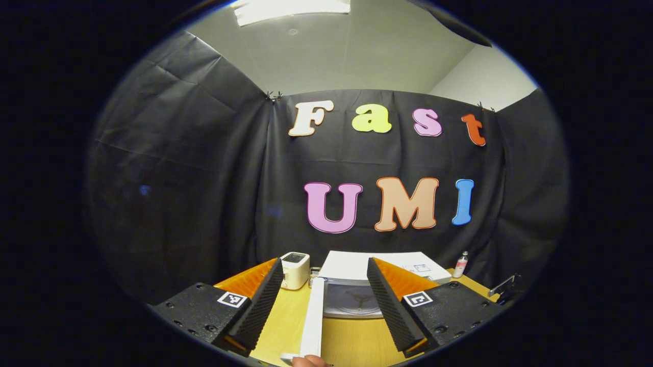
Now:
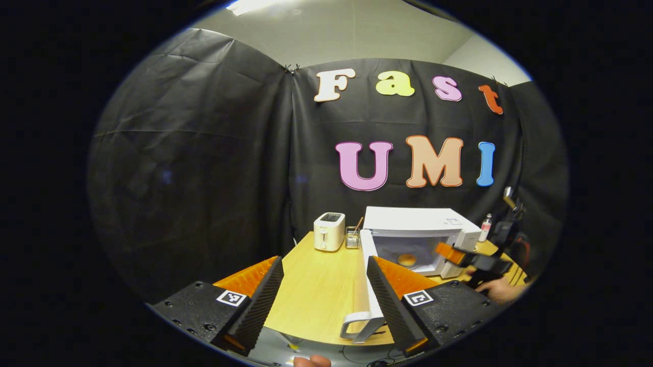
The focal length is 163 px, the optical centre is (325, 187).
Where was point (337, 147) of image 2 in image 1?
[306, 187]
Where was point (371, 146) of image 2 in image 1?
[340, 187]
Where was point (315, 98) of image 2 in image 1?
[290, 131]
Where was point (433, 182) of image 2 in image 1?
[404, 225]
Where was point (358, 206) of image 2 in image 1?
[324, 247]
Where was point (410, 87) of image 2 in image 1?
[388, 123]
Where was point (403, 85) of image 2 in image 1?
[380, 120]
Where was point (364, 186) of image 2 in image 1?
[331, 228]
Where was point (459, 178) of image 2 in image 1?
[433, 219]
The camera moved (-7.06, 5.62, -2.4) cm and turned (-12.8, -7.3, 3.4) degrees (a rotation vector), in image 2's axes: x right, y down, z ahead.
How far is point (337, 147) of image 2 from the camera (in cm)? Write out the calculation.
In image 1: (306, 187)
Lens distortion: too large to triangulate
Depth by eye ≈ 89.1 cm
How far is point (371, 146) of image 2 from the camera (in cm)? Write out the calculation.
In image 1: (340, 187)
Lens distortion: too large to triangulate
Depth by eye ≈ 82.1 cm
